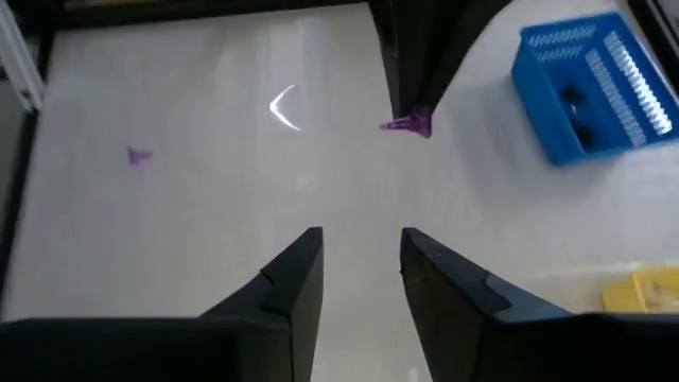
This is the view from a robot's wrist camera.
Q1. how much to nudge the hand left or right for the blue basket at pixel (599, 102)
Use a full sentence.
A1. The TCP must translate sideways to align with the blue basket at pixel (599, 102), by 28 centimetres right.

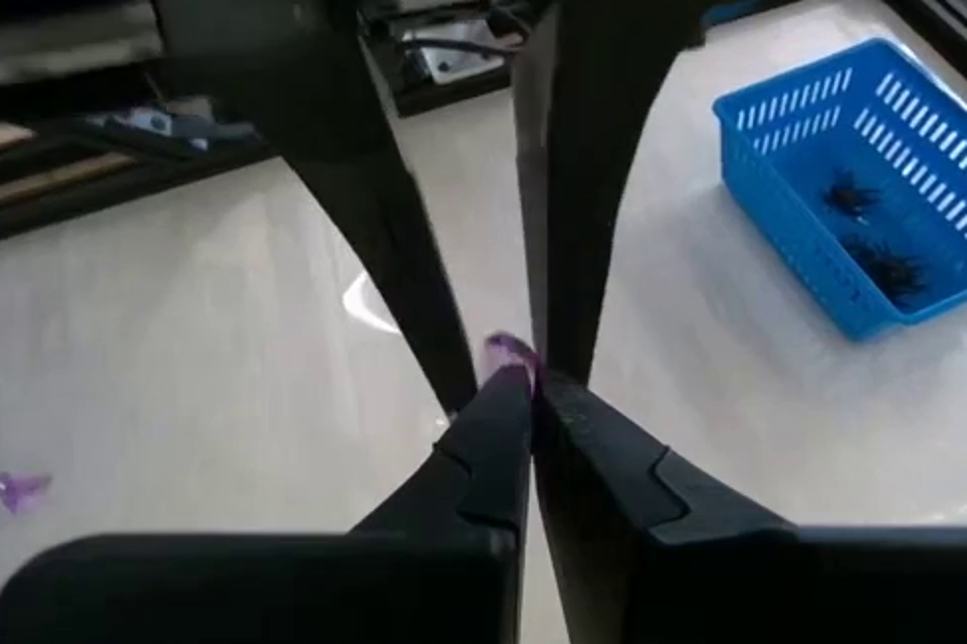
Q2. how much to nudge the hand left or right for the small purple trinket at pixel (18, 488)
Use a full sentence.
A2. The TCP must translate sideways to align with the small purple trinket at pixel (18, 488), by 26 centimetres left.

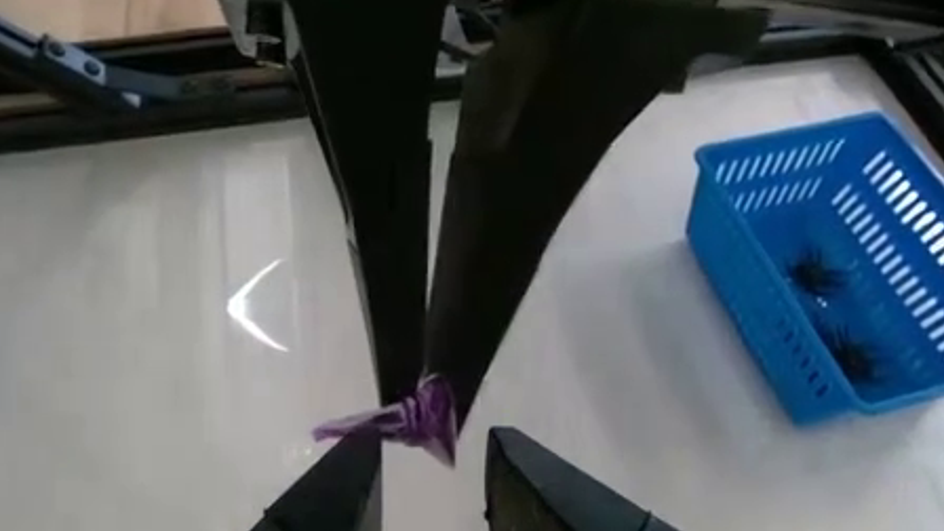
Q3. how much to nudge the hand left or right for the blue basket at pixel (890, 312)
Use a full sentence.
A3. The TCP must translate sideways to align with the blue basket at pixel (890, 312), by 26 centimetres right.

